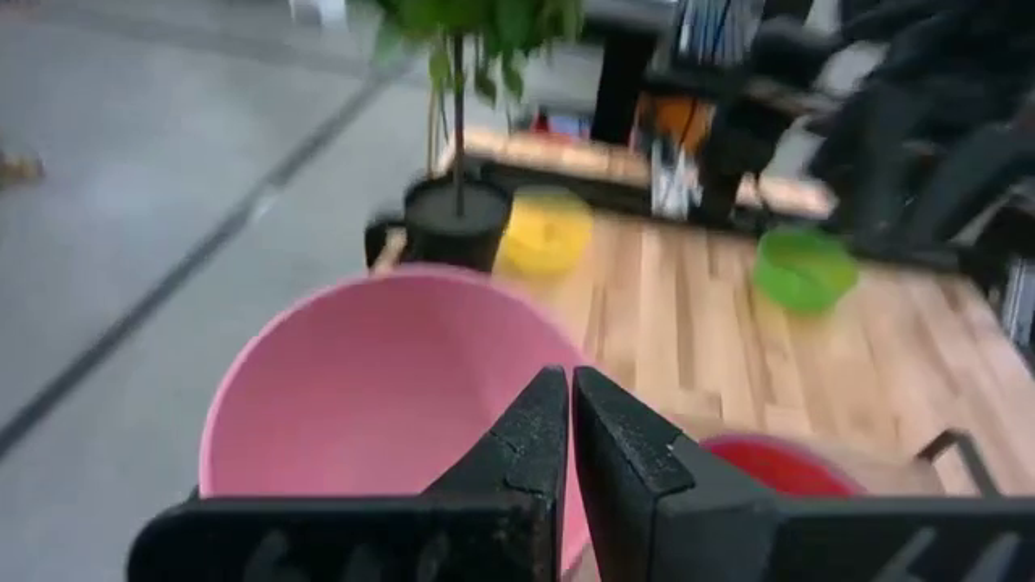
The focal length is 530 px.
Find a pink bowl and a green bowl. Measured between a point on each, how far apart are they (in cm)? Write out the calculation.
Pink bowl: at (382, 372), depth ≈ 25.7 cm
Green bowl: at (806, 269), depth ≈ 66.3 cm
Offset across the image ≈ 43.6 cm
Depth offset = 66.3 - 25.7 = 40.6 cm
Straight-line distance = sqrt(offset across the image^2 + depth offset^2) = sqrt(43.6^2 + 40.6^2) = 59.6 cm
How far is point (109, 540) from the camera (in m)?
1.169
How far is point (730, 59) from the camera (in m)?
0.977
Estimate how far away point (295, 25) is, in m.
3.402
